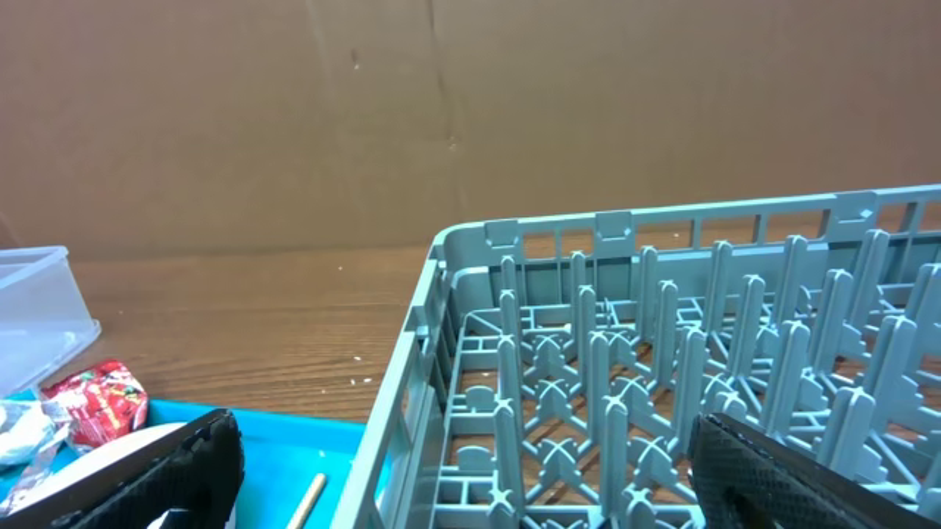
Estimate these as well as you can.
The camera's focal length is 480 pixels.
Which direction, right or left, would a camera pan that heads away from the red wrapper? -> right
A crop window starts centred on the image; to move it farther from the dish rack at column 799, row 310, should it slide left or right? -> left
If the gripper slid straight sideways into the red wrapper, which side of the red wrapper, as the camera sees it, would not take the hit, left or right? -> left
